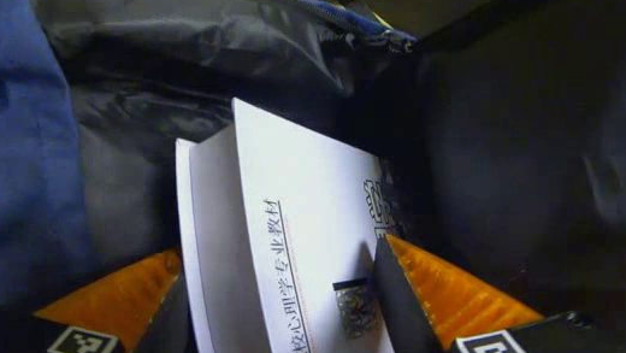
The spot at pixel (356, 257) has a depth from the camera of 14 centimetres.
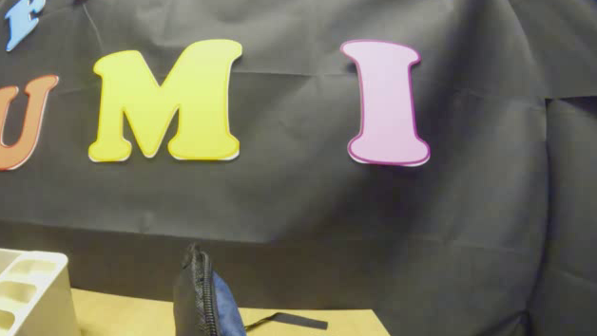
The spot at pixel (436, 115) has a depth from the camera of 61 centimetres.
